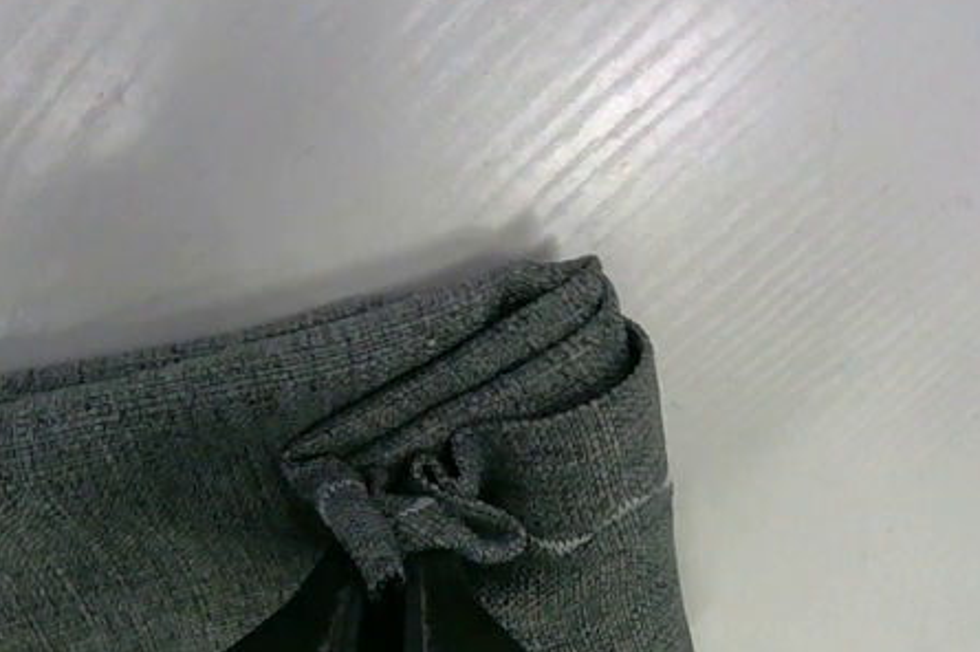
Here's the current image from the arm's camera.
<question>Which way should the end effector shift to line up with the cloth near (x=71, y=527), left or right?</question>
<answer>Left.</answer>
